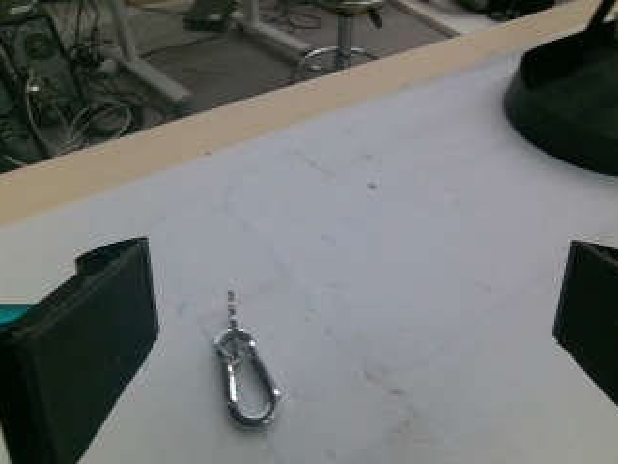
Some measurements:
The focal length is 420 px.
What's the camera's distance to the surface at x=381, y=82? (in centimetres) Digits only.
42.9
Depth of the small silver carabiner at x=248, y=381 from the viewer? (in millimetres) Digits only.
197
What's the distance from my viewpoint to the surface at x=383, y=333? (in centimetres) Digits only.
21.6
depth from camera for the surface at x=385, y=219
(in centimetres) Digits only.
27.2
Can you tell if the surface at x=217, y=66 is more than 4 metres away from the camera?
Nope
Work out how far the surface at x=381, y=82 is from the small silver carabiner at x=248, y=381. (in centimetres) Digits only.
33.9
